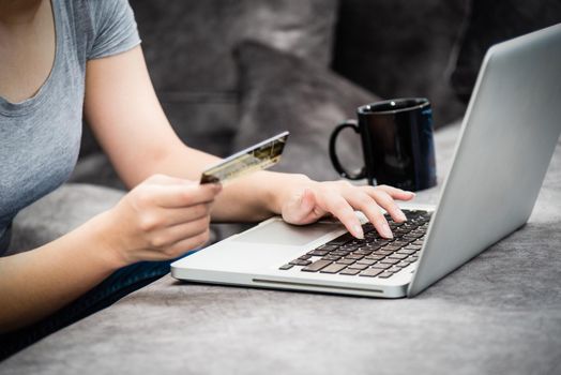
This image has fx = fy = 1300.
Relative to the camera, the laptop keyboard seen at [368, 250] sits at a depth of 1.2 metres.
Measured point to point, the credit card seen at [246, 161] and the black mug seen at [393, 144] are 0.4 metres apart.
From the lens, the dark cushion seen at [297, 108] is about 2.1 metres away.
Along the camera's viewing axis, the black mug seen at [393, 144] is 1.5 metres out.
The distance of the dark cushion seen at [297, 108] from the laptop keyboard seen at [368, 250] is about 0.9 metres.
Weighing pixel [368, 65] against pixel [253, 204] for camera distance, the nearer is pixel [253, 204].
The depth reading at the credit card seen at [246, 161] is 1.1 metres.
